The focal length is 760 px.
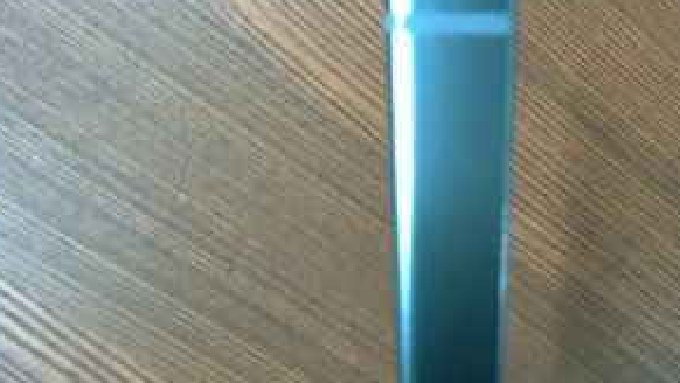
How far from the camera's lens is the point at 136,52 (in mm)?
268

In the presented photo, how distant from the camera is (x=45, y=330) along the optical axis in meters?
0.289

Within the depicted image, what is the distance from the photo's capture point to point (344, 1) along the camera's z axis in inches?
10.17

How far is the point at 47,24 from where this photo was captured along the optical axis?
0.882 feet

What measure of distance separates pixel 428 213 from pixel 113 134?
0.229 meters

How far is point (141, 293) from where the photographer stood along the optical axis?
28.3 cm

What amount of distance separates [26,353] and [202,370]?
0.063 metres

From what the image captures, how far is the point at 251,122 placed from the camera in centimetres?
26.8

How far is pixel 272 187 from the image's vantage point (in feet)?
0.891

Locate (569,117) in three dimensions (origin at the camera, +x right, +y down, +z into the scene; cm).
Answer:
(7.9, -2.6, 25.8)

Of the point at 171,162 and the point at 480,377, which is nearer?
the point at 480,377

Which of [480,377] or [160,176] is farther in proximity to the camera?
[160,176]

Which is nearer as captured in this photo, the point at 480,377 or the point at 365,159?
the point at 480,377

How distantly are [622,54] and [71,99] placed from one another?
0.607 feet

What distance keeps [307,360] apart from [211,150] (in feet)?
0.273

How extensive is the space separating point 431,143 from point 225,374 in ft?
0.800

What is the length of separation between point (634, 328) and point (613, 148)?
6.9 centimetres

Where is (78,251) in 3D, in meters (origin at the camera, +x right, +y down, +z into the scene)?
(-0.091, 0.022, 0.282)

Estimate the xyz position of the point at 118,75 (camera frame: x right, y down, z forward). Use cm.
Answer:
(-7.2, -3.7, 27.0)

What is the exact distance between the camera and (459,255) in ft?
0.198

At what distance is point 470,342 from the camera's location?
61 mm
